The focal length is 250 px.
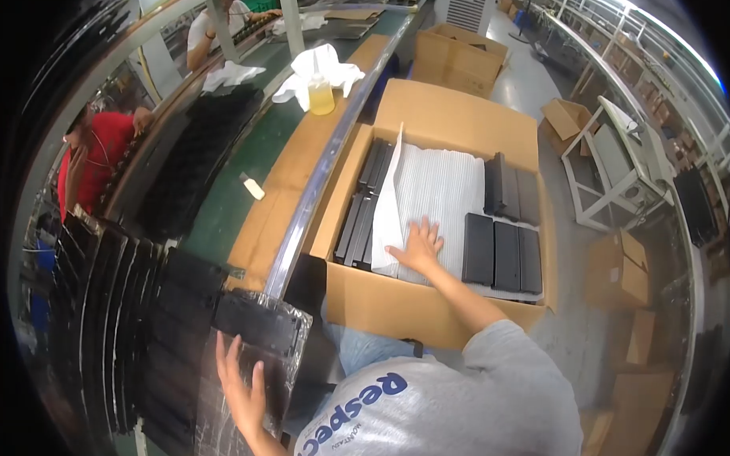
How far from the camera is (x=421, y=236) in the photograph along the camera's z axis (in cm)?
50.3

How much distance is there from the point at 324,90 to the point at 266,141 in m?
0.194

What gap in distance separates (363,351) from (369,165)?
48.3 centimetres

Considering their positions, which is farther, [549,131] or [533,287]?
[549,131]

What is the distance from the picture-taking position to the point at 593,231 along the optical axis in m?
1.120

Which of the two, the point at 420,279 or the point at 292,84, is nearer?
the point at 420,279

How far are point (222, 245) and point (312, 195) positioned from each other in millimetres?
221

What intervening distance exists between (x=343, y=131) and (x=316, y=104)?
108 mm

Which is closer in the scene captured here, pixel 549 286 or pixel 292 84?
pixel 549 286

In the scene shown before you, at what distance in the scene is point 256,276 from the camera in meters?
0.424

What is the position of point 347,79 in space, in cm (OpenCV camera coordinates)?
(-5.4, -42.2, 59.8)

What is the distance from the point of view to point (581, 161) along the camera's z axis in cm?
139.1

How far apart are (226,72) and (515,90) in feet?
8.286

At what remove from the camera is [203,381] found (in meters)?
0.318

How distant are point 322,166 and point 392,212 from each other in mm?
186

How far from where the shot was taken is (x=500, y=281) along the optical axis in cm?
48.3

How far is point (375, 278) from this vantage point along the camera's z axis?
20.14 inches

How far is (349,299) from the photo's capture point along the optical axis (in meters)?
0.539

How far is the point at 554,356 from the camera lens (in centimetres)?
97.3

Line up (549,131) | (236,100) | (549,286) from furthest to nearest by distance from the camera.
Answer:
(549,131), (236,100), (549,286)

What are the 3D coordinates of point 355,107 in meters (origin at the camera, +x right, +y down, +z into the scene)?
(-0.029, -0.325, 0.602)

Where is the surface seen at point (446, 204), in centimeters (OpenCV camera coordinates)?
(20.2, -6.0, 58.4)

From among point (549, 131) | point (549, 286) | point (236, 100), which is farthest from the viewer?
point (549, 131)
